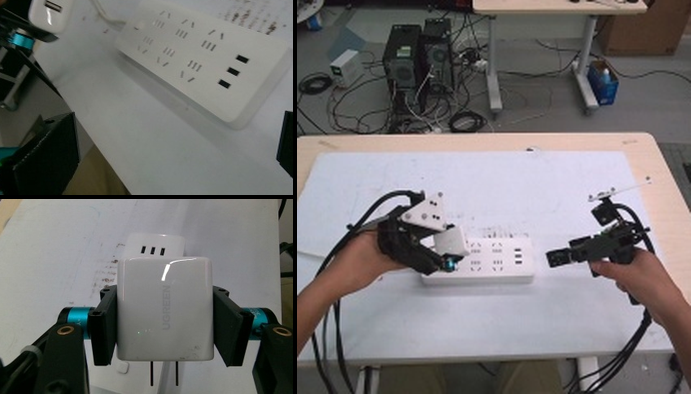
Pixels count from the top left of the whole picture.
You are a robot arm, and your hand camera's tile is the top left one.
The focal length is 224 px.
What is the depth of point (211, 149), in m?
0.226
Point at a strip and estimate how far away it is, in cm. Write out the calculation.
Position in the image: (203, 54)
Endpoints: (178, 89), (224, 21)
Apparent span = sqrt((224 - 178)^2 + (89 - 21)^2) = 82 px
Physical span ≈ 8.4 cm
Depth = focal length * physical span / apparent span = 224 * 8.4 / 82 = 22.9 cm
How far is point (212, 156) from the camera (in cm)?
22.3
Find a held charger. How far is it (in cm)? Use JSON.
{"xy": [52, 0], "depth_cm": 17.1}
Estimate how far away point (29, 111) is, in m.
1.919
